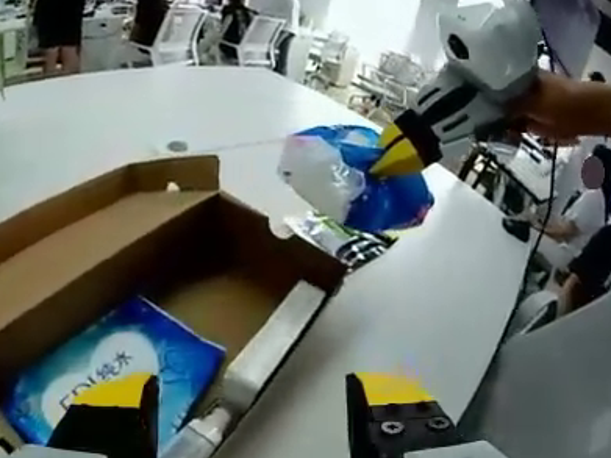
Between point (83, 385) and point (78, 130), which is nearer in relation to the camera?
point (83, 385)

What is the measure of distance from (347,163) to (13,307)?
0.284 metres

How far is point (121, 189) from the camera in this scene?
0.374 meters

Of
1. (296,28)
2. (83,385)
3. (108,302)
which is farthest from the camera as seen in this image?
(296,28)

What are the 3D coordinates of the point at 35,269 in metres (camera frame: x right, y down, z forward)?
(-0.229, 0.035, 0.211)

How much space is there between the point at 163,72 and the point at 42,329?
3.177 feet

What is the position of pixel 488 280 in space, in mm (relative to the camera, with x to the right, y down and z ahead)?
(336, 90, 530)

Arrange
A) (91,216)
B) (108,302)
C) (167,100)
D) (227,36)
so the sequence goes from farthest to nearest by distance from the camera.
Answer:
1. (227,36)
2. (167,100)
3. (91,216)
4. (108,302)

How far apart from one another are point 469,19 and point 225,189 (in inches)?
15.89

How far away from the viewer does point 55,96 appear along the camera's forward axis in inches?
23.79

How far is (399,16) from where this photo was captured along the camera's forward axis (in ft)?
14.381

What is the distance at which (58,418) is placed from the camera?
0.157 meters

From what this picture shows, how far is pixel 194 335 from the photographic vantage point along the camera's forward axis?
269 millimetres

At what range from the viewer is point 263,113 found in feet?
2.643

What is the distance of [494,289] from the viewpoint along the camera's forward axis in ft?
1.688

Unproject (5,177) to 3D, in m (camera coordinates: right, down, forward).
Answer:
(-0.458, -0.084, 0.348)

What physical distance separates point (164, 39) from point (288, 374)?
2645 mm

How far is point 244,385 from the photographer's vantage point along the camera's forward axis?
21.0 cm

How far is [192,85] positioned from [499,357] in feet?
3.187

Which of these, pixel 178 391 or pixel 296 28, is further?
pixel 296 28

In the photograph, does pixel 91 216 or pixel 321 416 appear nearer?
pixel 321 416

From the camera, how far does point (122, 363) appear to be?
0.216 meters

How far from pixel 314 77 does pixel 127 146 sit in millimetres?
4754
